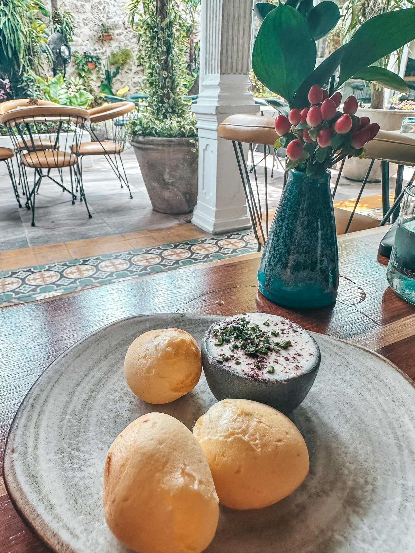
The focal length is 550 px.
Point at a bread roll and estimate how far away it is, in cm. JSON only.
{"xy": [251, 452], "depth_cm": 34.8}
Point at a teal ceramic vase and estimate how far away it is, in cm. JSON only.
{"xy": [302, 246], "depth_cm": 55.9}
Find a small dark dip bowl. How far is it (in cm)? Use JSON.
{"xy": [260, 364], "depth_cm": 40.3}
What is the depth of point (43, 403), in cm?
39.5
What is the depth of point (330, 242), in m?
0.564
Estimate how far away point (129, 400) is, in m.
0.422
